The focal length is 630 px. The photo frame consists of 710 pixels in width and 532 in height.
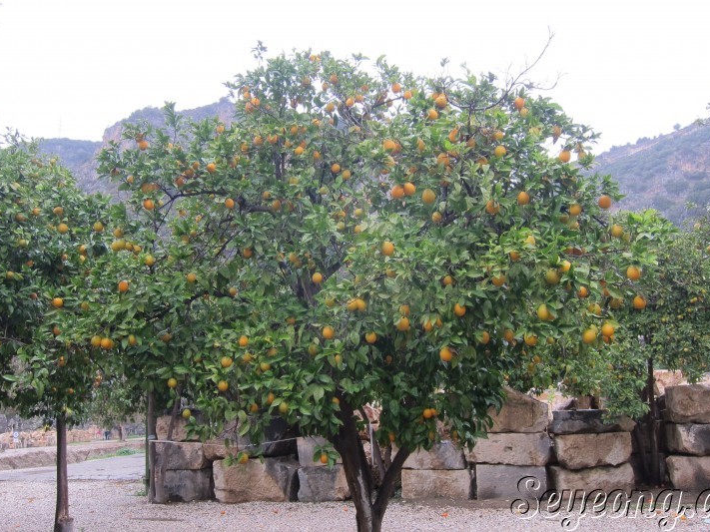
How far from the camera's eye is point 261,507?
8.95 metres

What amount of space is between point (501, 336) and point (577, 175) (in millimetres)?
982

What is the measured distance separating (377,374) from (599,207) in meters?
1.56

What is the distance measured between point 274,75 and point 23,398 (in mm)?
3796

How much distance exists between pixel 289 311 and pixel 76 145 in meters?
59.0

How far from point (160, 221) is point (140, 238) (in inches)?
7.6

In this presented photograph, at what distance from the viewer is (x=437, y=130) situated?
334 cm

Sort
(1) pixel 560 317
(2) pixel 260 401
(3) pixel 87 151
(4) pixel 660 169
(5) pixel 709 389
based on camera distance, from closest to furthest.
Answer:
(1) pixel 560 317 < (2) pixel 260 401 < (5) pixel 709 389 < (4) pixel 660 169 < (3) pixel 87 151

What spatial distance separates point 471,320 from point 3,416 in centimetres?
3198

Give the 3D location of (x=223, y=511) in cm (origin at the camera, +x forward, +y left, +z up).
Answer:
(880, 185, -345)

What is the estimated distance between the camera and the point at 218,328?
12.3 ft

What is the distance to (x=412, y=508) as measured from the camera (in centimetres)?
840

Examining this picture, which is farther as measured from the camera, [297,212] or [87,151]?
[87,151]

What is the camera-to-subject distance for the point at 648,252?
2956 mm

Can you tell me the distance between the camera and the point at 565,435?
859 centimetres

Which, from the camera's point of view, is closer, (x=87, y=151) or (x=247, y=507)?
(x=247, y=507)

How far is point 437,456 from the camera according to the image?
886 centimetres

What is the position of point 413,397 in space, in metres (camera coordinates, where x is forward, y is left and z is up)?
(3.95, -0.37, -0.83)

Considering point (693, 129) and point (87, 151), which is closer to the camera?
point (693, 129)

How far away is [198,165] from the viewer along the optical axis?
427cm

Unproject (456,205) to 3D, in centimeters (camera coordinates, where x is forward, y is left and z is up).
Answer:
(331, -54, 32)

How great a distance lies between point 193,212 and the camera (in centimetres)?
435

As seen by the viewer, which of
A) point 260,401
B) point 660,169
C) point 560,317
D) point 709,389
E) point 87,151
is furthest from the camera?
point 87,151
